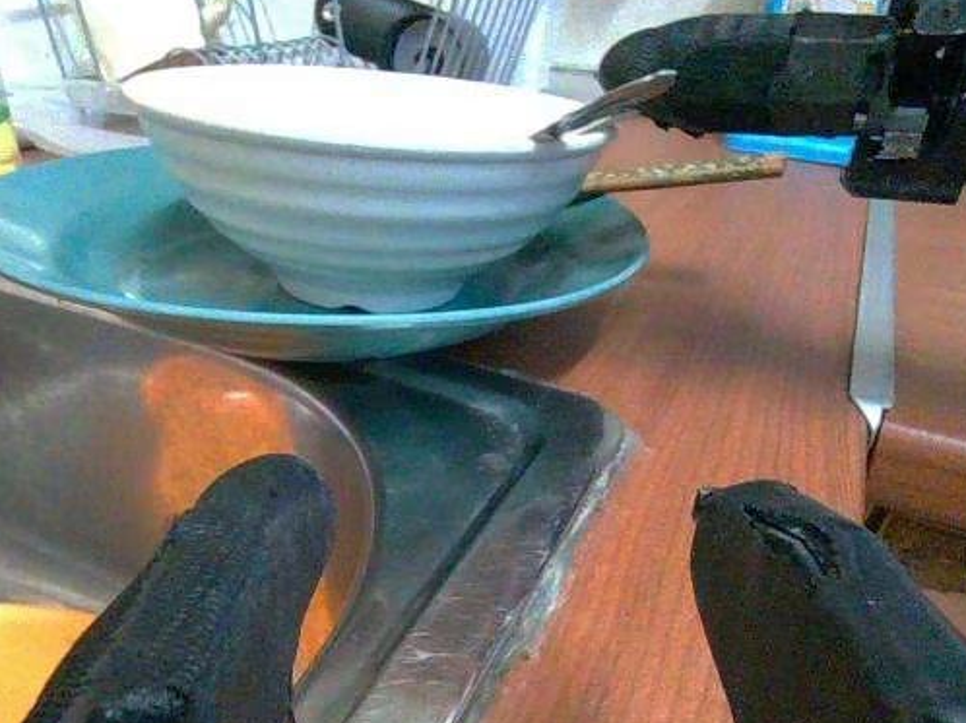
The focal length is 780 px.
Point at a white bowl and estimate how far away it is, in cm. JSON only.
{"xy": [375, 185], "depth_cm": 20.9}
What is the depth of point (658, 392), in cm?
26.2
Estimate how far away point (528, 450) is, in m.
0.220
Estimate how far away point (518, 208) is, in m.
0.233
